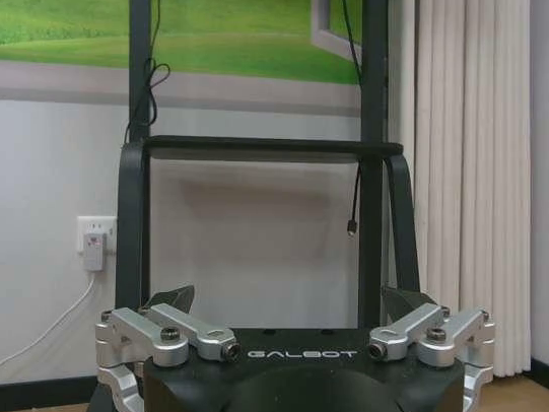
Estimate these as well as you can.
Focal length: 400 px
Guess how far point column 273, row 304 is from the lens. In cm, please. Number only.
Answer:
102.5
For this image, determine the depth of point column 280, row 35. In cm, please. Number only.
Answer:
99.1
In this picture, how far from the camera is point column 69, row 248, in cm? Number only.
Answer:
89.3
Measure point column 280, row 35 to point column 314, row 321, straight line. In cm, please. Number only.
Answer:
74.2
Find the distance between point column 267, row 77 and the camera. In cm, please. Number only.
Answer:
98.9
